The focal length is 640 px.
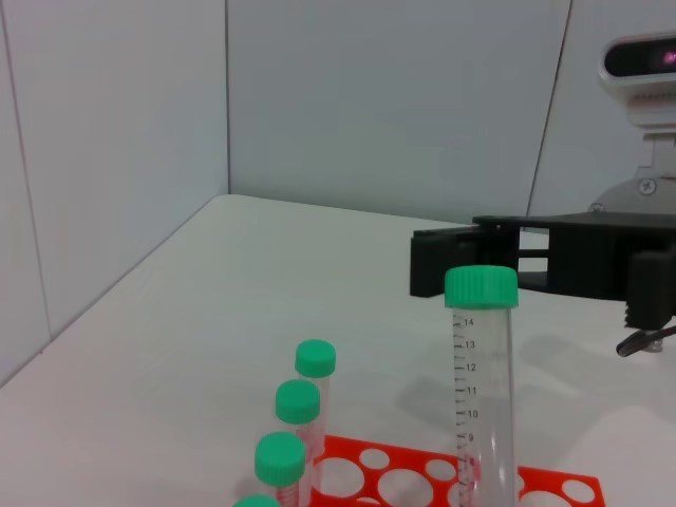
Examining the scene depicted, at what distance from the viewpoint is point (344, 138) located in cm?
81.6

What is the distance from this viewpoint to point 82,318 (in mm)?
549

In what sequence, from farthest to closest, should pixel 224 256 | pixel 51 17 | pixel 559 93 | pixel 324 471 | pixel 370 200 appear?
pixel 370 200, pixel 559 93, pixel 224 256, pixel 51 17, pixel 324 471

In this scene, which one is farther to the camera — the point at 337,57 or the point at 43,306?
the point at 337,57

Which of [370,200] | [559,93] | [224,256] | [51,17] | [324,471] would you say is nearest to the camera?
[324,471]

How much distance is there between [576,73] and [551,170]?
0.115 meters

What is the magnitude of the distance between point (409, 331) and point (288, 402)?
0.968 feet

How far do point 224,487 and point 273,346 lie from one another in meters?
0.153

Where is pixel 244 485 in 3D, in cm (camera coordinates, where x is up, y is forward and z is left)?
(-14.1, 39.9, 5.3)

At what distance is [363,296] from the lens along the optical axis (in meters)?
0.621

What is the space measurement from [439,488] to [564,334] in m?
0.301

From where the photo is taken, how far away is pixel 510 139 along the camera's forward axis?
782mm

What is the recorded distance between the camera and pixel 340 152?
2.703 feet

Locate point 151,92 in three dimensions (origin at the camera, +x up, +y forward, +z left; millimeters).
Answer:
(157, 620, 171)

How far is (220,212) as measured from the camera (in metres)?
0.775

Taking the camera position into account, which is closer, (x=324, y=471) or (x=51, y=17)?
(x=324, y=471)

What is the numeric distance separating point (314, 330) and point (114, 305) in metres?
0.177

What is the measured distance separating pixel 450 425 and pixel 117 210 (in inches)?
13.69

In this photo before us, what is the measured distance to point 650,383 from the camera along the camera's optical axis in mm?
531

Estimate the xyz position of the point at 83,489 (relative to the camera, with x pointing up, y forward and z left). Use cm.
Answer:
(-13.9, 38.7, 14.7)

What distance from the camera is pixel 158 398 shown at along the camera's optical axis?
46.5 cm

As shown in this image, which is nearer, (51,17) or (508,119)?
(51,17)

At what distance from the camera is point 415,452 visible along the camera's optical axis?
1.184 feet
